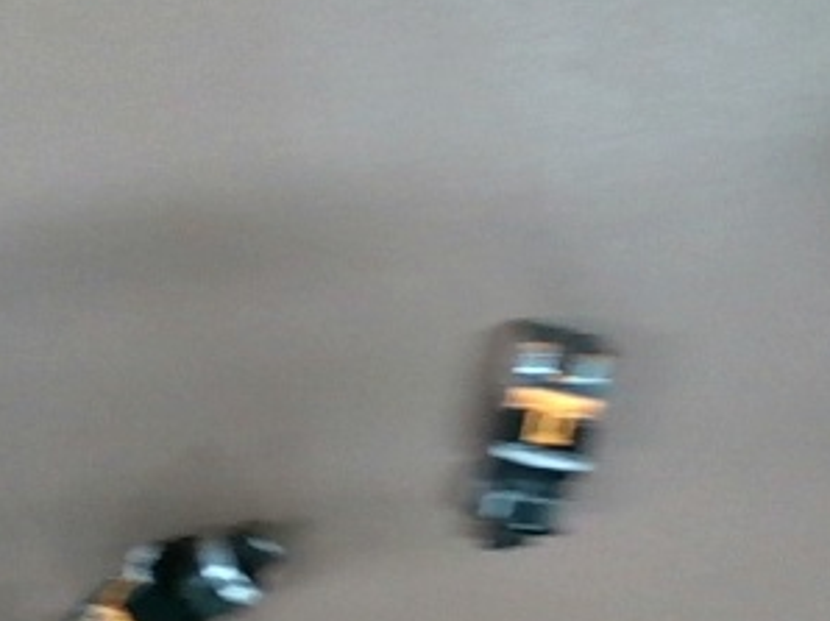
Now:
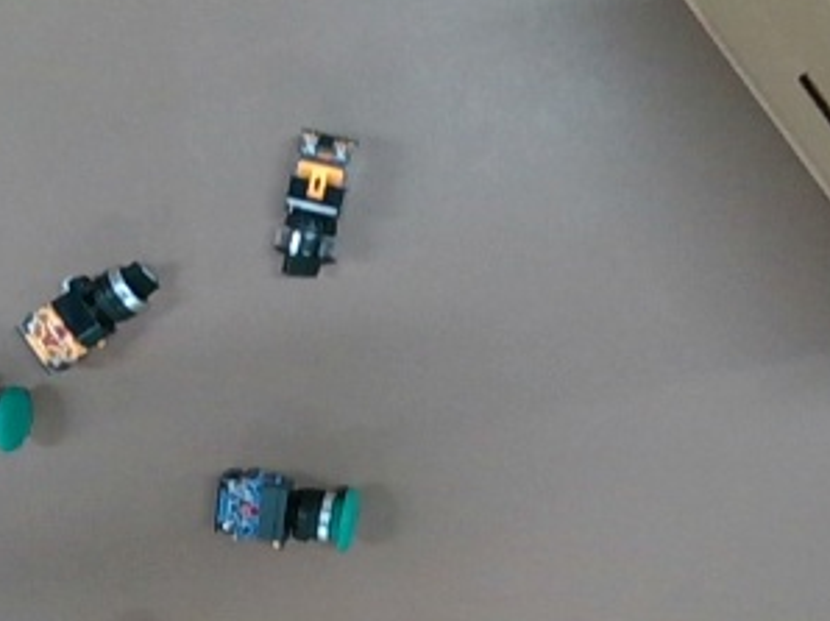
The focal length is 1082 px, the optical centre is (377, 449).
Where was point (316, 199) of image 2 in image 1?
[536, 444]
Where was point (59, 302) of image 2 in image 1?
[129, 598]
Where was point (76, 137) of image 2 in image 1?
[144, 332]
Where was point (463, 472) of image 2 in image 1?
out of view
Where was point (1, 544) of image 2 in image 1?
out of view
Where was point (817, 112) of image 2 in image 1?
out of view
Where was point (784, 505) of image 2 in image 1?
out of view
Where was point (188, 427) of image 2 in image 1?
out of view
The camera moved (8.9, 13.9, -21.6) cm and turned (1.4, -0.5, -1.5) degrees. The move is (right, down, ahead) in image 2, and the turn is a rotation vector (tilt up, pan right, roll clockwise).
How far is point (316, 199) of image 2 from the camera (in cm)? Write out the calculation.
Same point in image 1: (536, 444)
Lens distortion: small
Without the rotation = (536, 444) rotated by (-1.4, 0.5, 1.5) degrees = (545, 475)
Shift in y = 475 - 199 = 276 px
Pixels from centre = 475 - 449 = 26 px
Depth = (focal length * move down - pixels from centre * move ahead) / shift = (1082 * 13.9 - 26 * (-21.6)) / 276 = (15039.8 - (-561.6)) / 276 = 15601.4 / 276 = 56.5 cm
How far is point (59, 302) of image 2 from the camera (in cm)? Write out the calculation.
Same point in image 1: (129, 598)
Lens distortion: small
Without the rotation = (129, 598) rotated by (-1.4, 0.5, 1.5) degrees = (134, 618)
Shift in y = 618 - 302 = 316 px
Pixels from centre = 618 - 449 = 169 px
Depth = (focal length * move down - pixels from centre * move ahead) / shift = (1082 * 13.9 - 169 * (-21.6)) / 316 = (15039.8 - (-3650.4)) / 316 = 18690.2 / 316 = 59.1 cm
